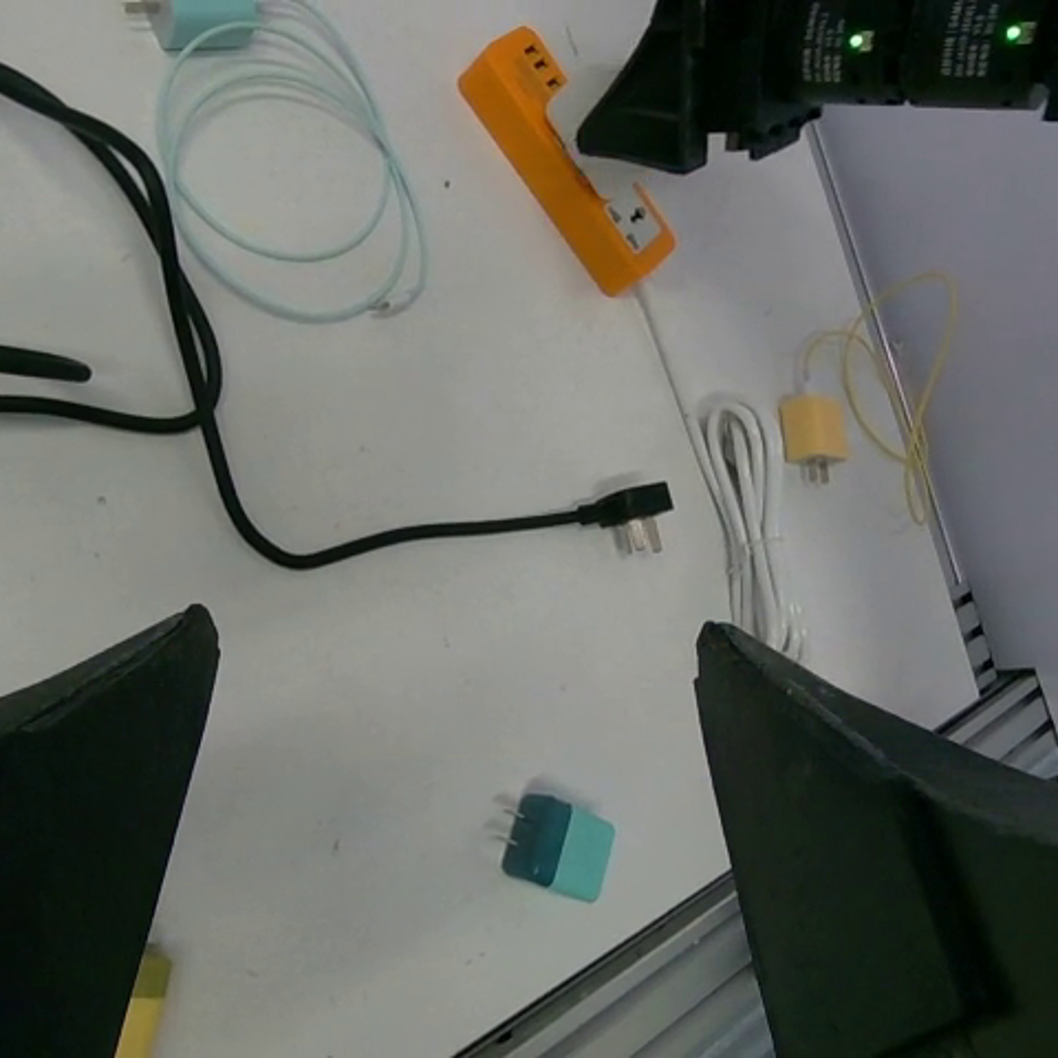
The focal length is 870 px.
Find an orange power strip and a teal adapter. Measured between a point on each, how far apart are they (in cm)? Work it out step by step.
Orange power strip: at (620, 241), depth ≈ 50.8 cm
Teal adapter: at (563, 843), depth ≈ 41.5 cm
Difference across the image ≈ 32.4 cm
Depth difference = 50.8 - 41.5 = 9.3 cm
Straight-line distance = √(difference across the image² + depth difference²) = √(32.4² + 9.3²) = 33.7 cm
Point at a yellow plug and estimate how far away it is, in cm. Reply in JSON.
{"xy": [812, 419], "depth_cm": 59.2}
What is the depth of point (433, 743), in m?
0.416
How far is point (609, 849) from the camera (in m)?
0.432
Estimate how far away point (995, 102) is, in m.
0.333
